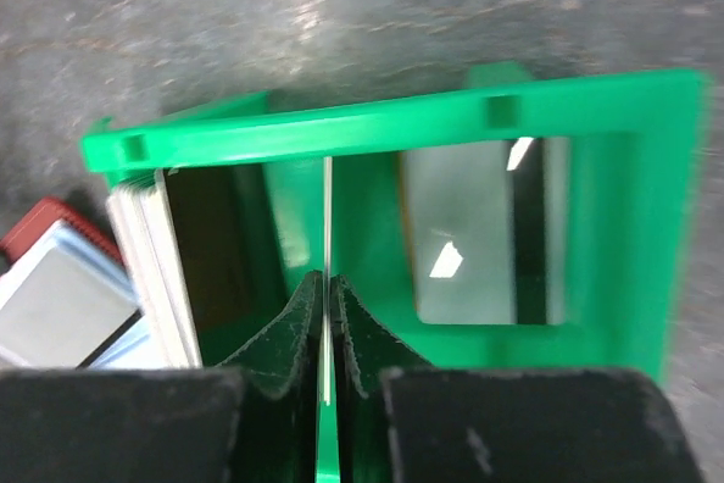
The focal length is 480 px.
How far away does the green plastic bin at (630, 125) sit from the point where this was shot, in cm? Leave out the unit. 9.1
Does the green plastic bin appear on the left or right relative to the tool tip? right
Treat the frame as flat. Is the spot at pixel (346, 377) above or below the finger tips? below
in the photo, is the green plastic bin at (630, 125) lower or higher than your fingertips higher
